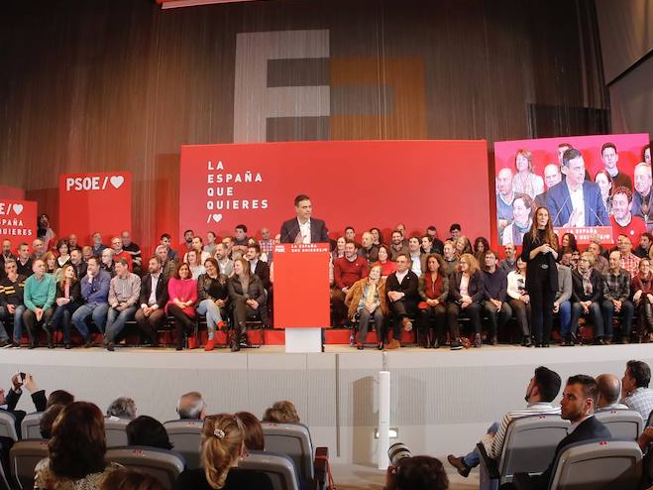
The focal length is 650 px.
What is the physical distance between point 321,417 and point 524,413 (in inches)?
77.6

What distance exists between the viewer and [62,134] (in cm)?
1057

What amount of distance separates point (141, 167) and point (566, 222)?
633 cm

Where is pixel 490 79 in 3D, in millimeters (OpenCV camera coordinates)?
(2513, -2520, 10008)

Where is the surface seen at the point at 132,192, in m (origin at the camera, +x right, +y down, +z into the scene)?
(-3.03, -0.81, 10.22)

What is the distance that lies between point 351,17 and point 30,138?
552cm

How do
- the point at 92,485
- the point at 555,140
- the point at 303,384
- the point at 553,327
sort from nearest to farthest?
the point at 92,485, the point at 303,384, the point at 553,327, the point at 555,140

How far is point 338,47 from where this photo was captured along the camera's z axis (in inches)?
394

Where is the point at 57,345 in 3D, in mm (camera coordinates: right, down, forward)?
(-2736, 1025, 6659)

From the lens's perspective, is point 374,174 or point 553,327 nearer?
point 553,327

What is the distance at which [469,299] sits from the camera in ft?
20.4

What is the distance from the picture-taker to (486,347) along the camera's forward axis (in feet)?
19.6

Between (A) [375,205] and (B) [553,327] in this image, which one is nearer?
(B) [553,327]

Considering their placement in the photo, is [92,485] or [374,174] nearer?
[92,485]

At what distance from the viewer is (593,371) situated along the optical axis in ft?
17.3

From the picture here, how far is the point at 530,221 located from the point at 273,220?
3.42 meters

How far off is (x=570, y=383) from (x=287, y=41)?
8327 millimetres

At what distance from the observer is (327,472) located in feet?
10.4

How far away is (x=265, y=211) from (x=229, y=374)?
403 cm

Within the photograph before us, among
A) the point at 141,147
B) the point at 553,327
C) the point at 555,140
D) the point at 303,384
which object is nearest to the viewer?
the point at 303,384

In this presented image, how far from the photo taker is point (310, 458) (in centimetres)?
296

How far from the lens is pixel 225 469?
2140 mm

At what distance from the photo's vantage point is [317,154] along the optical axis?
8.82 meters
